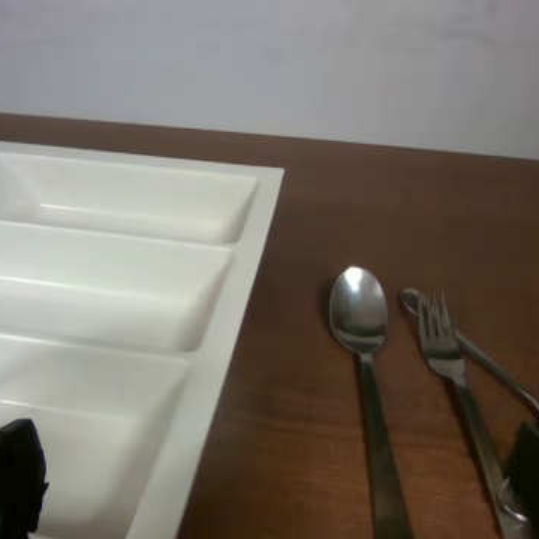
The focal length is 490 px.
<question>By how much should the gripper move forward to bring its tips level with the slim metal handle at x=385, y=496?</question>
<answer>105 millimetres</answer>
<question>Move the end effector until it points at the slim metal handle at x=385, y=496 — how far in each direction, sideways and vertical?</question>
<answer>right: 55 millimetres and down: 137 millimetres</answer>
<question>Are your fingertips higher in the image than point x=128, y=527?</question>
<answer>yes</answer>
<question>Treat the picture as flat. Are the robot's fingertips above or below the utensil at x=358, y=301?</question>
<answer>below</answer>
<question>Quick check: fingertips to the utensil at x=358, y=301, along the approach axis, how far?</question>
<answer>221 millimetres</answer>
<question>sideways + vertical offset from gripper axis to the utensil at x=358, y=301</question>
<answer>right: 55 millimetres and down: 88 millimetres</answer>
